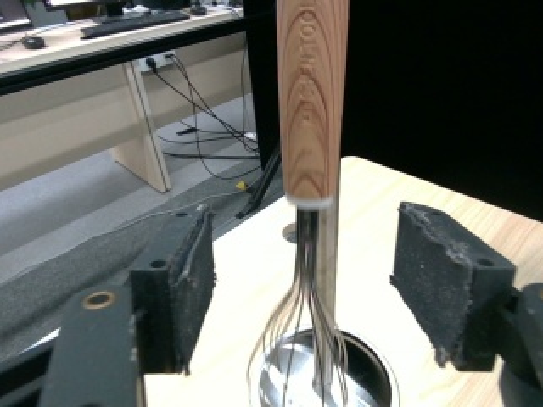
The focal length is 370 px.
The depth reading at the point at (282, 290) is 1.6 ft.
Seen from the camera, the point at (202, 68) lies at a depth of 5.7 ft.
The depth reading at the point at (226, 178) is 6.3 ft.
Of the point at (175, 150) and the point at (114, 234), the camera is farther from the point at (175, 150).
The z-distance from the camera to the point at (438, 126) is 3.3 ft.
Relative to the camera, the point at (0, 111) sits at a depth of 4.1 ft.
